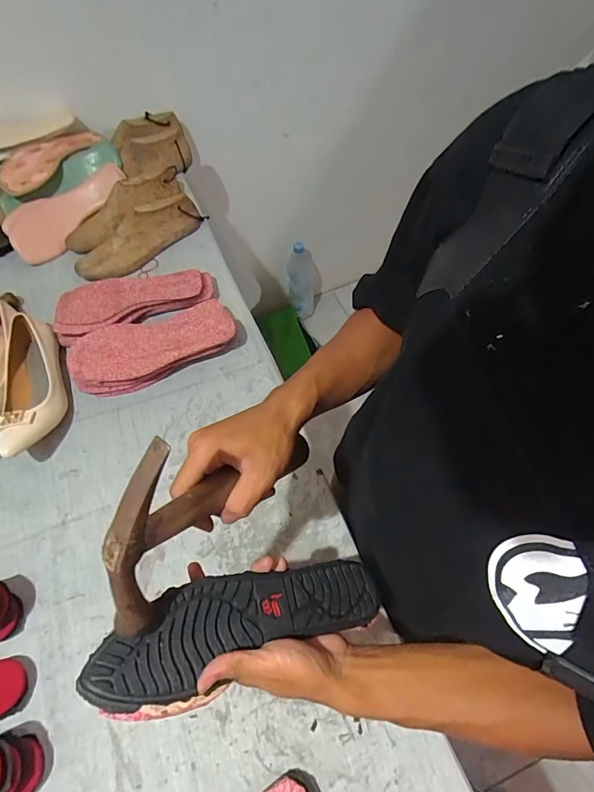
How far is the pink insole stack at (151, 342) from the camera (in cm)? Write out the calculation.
Opposite edges: (69, 372), (236, 329)
Actual size ≈ 27.8 cm
Apparent size = √((236 - 69)² + (372 - 329)²) = 172 px
Focal length ≈ 430 px
Distance from the camera = focal length × actual size / apparent size = 430 × 27.8 / 172 = 69.5 cm
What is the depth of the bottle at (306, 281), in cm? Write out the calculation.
Opposite edges: (300, 242), (307, 319)
Actual size ≈ 27.1 cm
Apparent size = √((307 - 300)² + (319 - 242)²) = 77 px
Distance from the camera = focal length × actual size / apparent size = 430 × 27.1 / 77 = 151.3 cm
